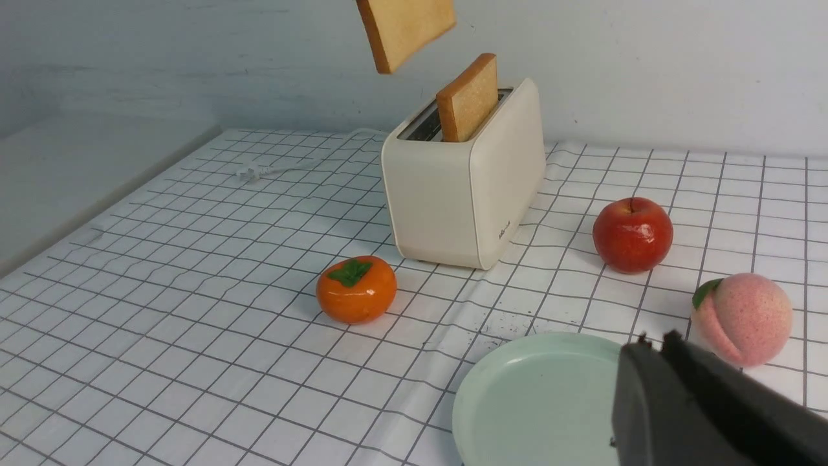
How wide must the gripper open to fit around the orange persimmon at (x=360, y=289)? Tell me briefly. About 8.5 centimetres, judging by the image.
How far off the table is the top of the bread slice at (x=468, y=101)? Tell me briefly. Its top is 21.2 centimetres up.
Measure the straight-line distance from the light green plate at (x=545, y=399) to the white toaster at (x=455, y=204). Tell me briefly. The distance is about 21.9 centimetres.
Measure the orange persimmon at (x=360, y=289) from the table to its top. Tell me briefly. I'd say 5.9 centimetres.
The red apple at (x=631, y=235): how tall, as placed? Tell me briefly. It's 7.1 centimetres tall.
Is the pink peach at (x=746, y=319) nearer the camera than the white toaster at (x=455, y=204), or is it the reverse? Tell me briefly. The pink peach.
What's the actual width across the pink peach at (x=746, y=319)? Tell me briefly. 7.4 centimetres wide.
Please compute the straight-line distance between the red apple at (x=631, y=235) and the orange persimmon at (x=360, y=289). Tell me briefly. Just about 28.5 centimetres.
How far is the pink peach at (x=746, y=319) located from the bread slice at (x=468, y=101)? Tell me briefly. roughly 33.3 centimetres
